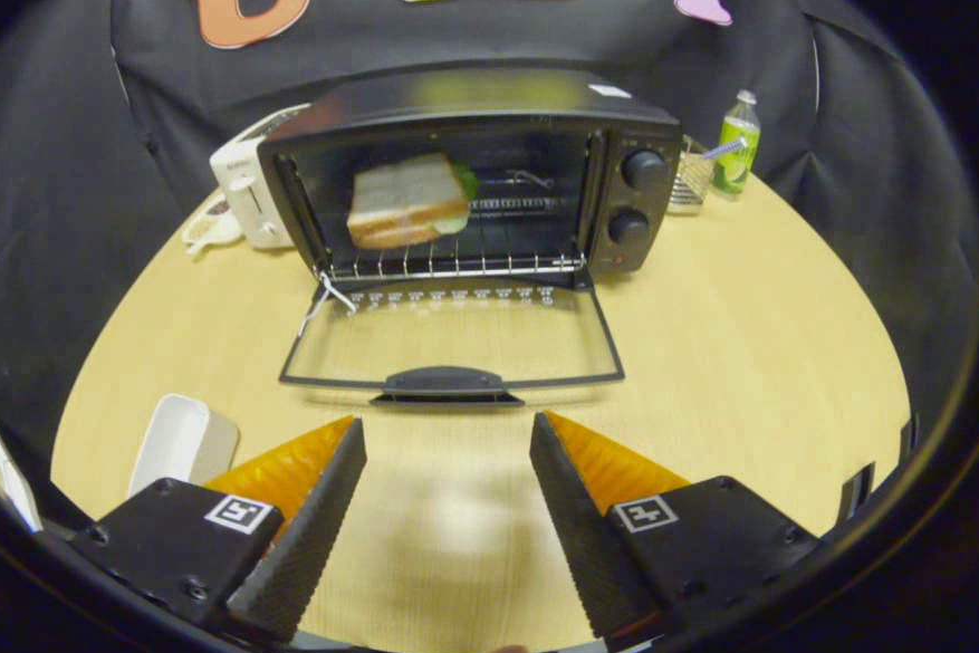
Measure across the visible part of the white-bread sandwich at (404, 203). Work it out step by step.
Actual size: about 10.1 cm
Edges: (348, 218), (464, 188)
Apparent size = sqrt((464 - 348)^2 + (218 - 188)^2) = 120 px
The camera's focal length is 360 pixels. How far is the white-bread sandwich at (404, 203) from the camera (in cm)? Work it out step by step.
Depth = focal length * actual size / apparent size = 360 * 10.1 / 120 = 30.3 cm
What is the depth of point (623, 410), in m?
0.24
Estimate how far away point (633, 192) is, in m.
0.26
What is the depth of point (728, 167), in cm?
39.8
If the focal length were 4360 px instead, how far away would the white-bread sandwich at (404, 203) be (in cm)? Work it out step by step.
Depth = focal length * actual size / apparent size = 4360 * 10.1 / 120 = 367.0 cm
